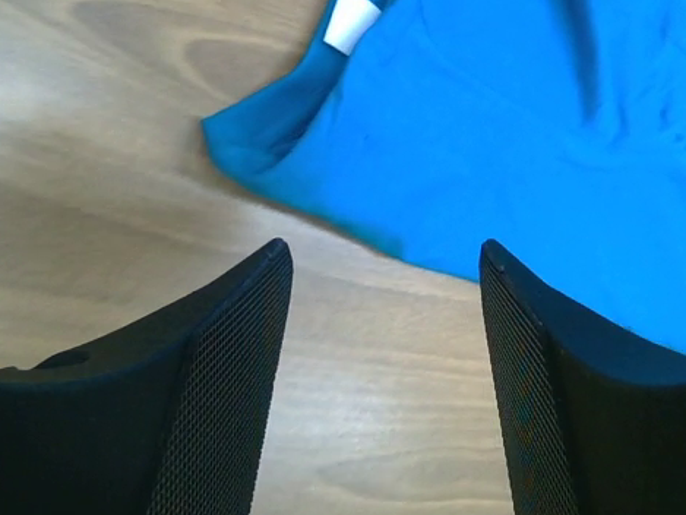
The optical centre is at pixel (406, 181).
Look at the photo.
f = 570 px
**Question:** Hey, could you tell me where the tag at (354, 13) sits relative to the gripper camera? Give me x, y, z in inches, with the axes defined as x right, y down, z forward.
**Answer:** (-0.8, -2.6, 9.0)

